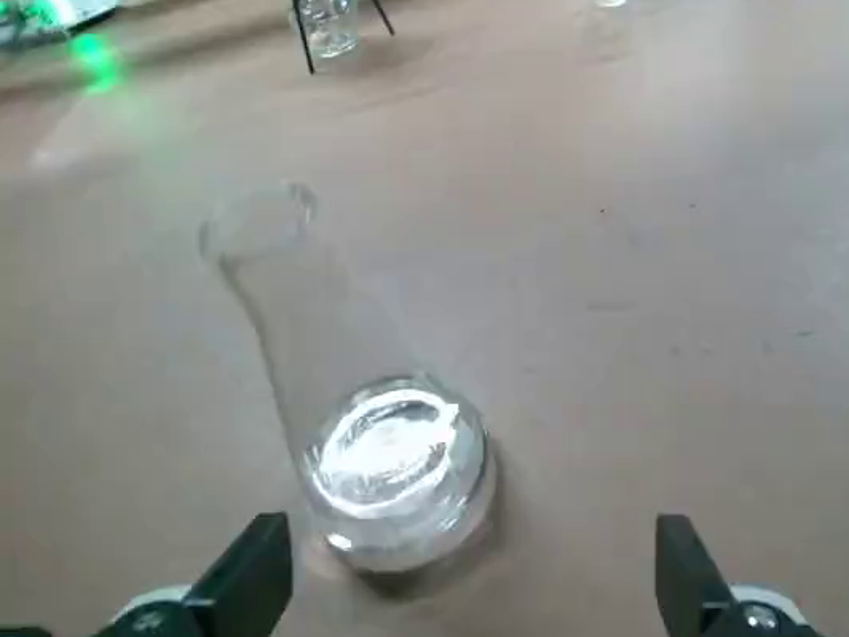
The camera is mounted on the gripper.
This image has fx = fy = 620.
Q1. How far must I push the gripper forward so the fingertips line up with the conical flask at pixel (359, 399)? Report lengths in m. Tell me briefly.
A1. 0.126 m in the pointing direction.

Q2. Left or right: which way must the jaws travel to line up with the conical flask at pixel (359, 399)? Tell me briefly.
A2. The answer is left.

